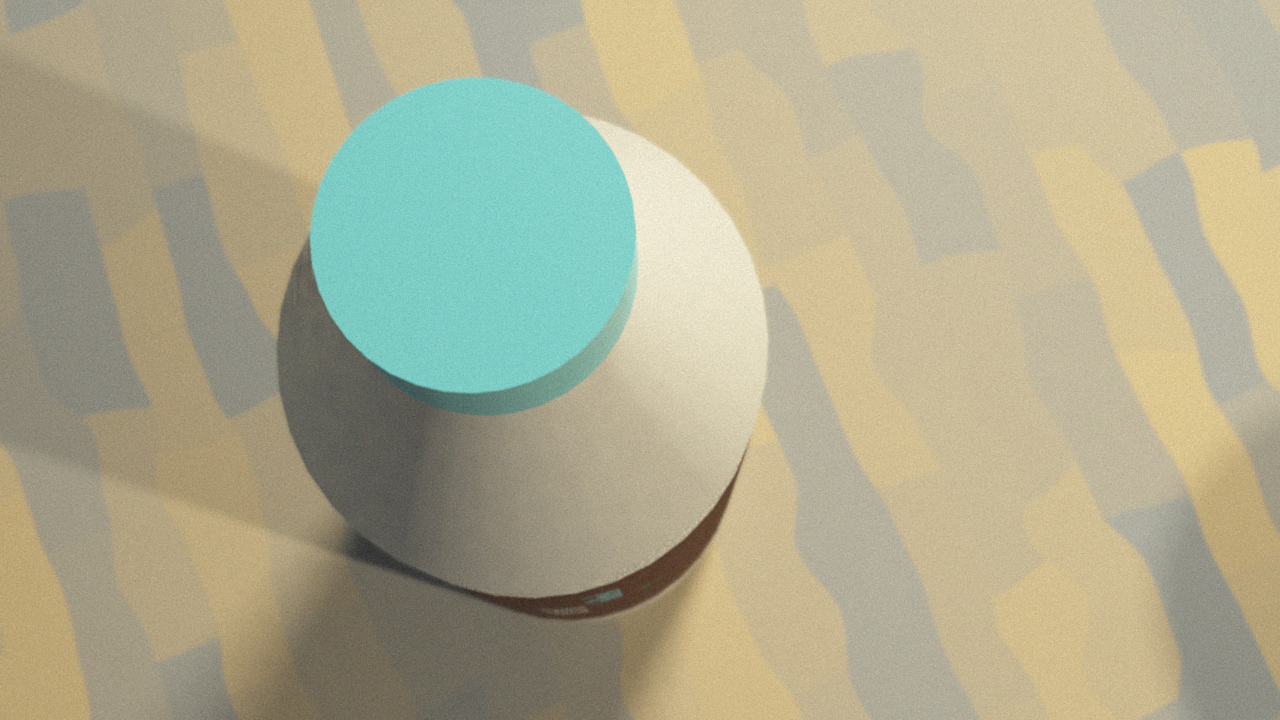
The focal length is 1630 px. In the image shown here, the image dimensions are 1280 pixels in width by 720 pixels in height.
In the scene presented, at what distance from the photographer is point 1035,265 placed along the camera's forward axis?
12.56 inches

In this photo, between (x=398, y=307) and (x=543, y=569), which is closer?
(x=398, y=307)

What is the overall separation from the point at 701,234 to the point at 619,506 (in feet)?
0.11

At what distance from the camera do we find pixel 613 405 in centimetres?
17.2

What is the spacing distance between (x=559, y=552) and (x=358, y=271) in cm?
5.2

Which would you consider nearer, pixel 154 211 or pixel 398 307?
pixel 398 307

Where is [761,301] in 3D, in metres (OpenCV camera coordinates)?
(0.015, -0.007, 0.199)

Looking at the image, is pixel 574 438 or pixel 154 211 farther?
pixel 154 211

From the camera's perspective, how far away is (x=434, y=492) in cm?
18.0

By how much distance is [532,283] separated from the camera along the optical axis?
149mm

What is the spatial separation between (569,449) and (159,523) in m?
0.16

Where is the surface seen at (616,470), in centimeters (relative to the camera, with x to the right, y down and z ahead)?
(-0.3, 1.2, 18.0)

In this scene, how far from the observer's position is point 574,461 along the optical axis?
175 millimetres

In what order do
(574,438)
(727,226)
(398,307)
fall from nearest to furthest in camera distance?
(398,307), (574,438), (727,226)

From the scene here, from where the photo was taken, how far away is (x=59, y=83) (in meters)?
0.33

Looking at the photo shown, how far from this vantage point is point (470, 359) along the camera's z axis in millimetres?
148

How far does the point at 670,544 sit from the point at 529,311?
0.206 feet

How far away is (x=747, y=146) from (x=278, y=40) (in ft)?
0.32

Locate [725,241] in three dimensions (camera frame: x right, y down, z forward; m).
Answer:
(0.010, -0.014, 0.196)

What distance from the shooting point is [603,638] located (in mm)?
307

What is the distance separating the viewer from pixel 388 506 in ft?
0.61

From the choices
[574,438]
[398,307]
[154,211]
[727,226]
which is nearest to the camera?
[398,307]

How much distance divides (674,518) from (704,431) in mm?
12
